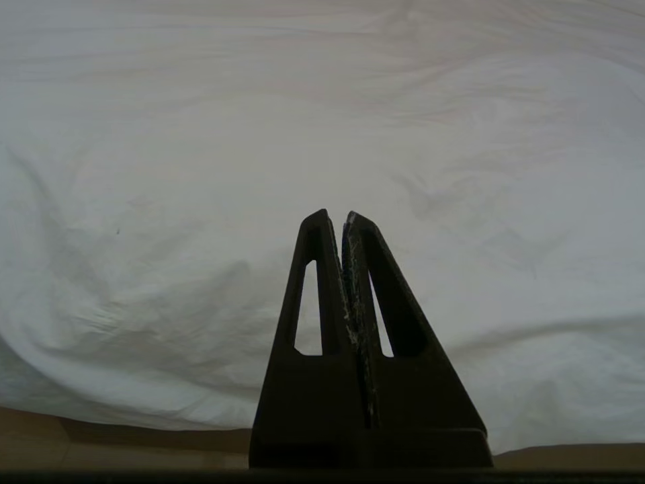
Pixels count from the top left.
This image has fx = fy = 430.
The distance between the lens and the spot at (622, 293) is 33.1 cm.
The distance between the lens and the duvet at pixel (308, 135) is 38.0 cm.
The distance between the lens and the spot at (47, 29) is 46.3 cm.
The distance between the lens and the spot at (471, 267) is 34.8 cm.
